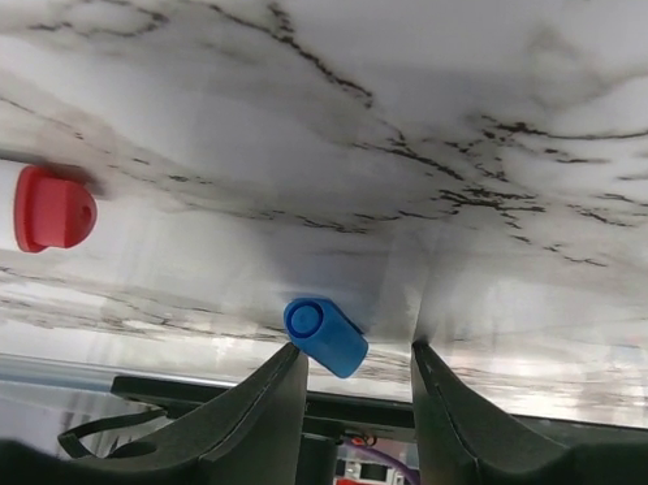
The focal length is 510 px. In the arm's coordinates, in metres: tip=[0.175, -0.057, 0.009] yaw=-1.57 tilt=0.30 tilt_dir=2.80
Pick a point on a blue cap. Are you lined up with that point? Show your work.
Blue cap: pixel (320, 330)
Where the gripper would land: (360, 342)
Offset right in the image ~ -0.007 m
Offset up in the image ~ 0.033 m
Image right, in the arm's axes = (cos(yaw), sin(yaw)) = (cos(-1.57), sin(-1.57)) = (0.001, -1.000)
Image up, in the arm's axes = (-sin(yaw), cos(yaw)) = (1.000, 0.001)
Move = offset right * image right + offset up * image up = -0.007 * (0.001, -1.000) + 0.033 * (1.000, 0.001) = (0.033, 0.007) m
New position = tip + move = (0.175, -0.057) + (0.033, 0.007) = (0.208, -0.050) m
Length of the move = sqrt(0.033**2 + 0.007**2) = 0.034 m
Lined up (within 0.02 m)? 0.034 >= 0.02, so no
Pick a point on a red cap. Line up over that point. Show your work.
Red cap: pixel (55, 211)
Where the gripper would land: (360, 342)
Offset right in the image ~ -0.041 m
Offset up in the image ~ 0.081 m
Image right, in the arm's axes = (cos(yaw), sin(yaw)) = (cos(-1.57), sin(-1.57)) = (0.001, -1.000)
Image up, in the arm's axes = (-sin(yaw), cos(yaw)) = (1.000, 0.001)
Move = offset right * image right + offset up * image up = -0.041 * (0.001, -1.000) + 0.081 * (1.000, 0.001) = (0.081, 0.041) m
New position = tip + move = (0.175, -0.057) + (0.081, 0.041) = (0.256, -0.016) m
Length of the move = sqrt(0.081**2 + 0.041**2) = 0.091 m
Lined up before moving (within 0.02 m)? 0.091 >= 0.02, so no
